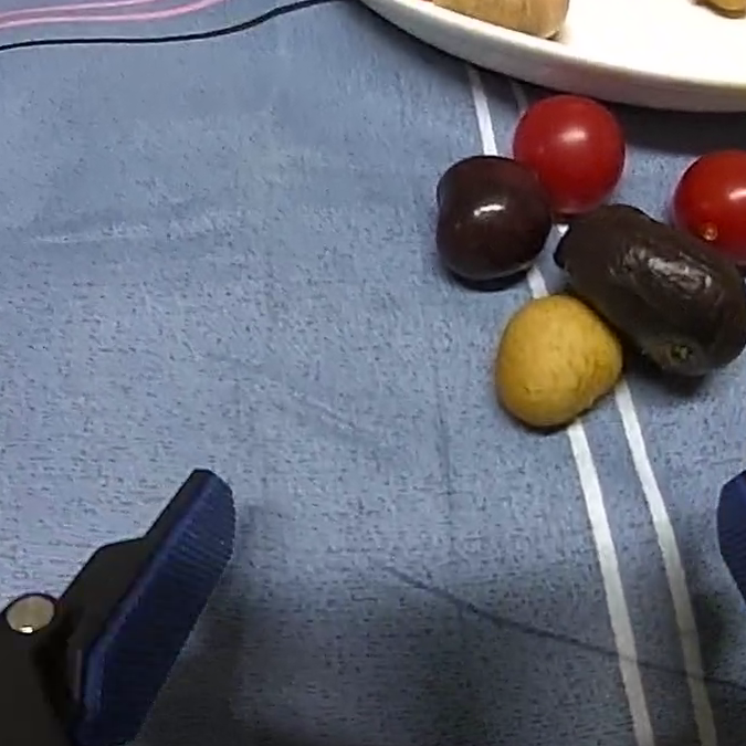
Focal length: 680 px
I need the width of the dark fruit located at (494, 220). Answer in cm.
It's about 2.7cm across.
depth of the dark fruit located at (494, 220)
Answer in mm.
154mm, roughly.
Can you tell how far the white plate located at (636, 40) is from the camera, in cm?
Roughly 23.0cm.
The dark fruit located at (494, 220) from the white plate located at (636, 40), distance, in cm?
Around 11.9cm.
